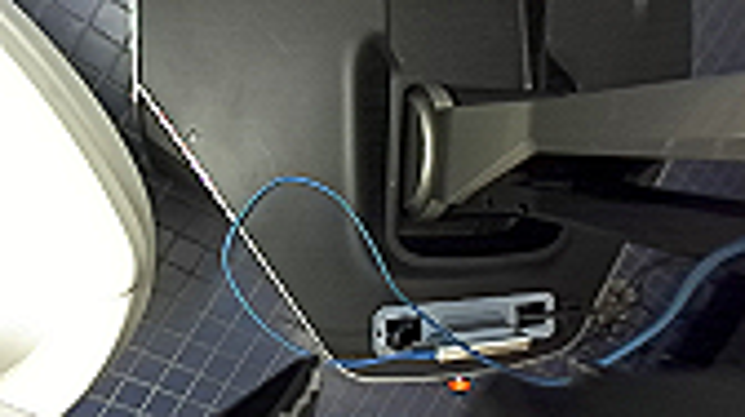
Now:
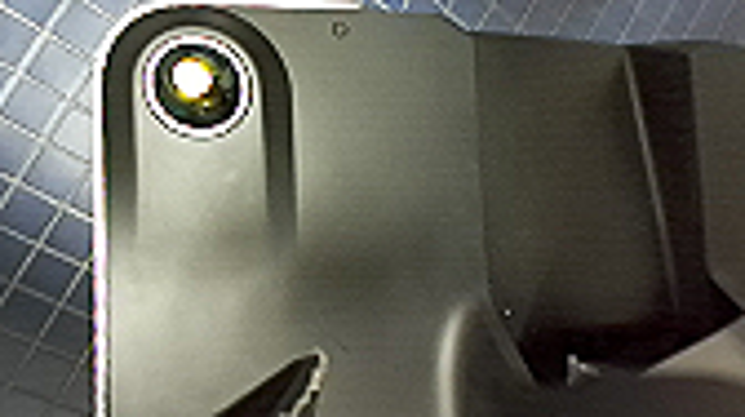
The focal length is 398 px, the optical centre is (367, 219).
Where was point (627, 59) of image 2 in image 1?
out of view
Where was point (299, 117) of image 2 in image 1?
out of view
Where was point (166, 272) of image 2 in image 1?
out of view
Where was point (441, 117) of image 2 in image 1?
out of view
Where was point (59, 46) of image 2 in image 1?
out of view
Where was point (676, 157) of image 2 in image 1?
out of view
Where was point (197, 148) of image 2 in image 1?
out of view
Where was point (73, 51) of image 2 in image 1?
out of view
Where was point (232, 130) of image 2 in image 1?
out of view
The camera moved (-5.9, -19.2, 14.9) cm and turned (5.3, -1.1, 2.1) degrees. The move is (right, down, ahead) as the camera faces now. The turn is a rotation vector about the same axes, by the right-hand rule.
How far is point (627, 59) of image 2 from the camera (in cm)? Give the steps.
Same point in image 1: out of view, so can't triangulate
Estimated depth ≈ 34.9 cm
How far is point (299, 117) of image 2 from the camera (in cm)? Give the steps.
Same point in image 1: out of view, so can't triangulate
Estimated depth ≈ 23.2 cm
